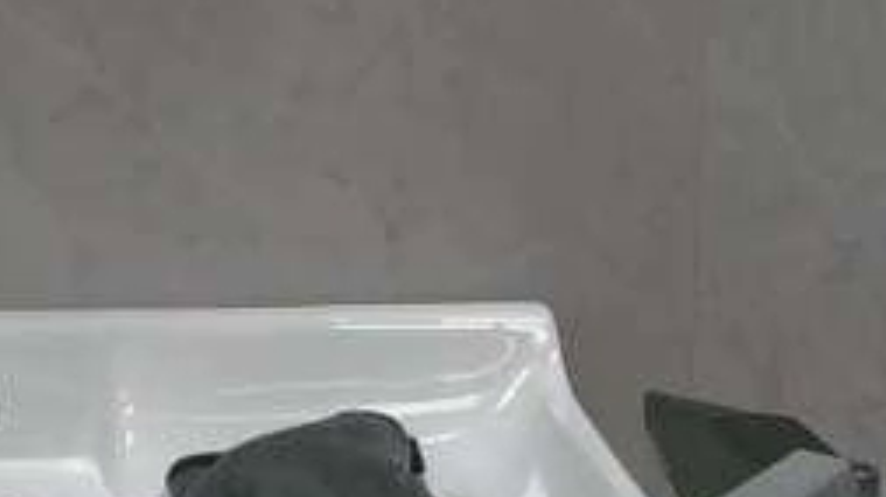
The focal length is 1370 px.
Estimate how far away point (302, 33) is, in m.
0.632
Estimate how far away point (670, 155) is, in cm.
65.0
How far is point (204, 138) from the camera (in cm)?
63.9
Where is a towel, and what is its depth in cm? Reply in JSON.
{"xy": [309, 481], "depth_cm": 52.1}
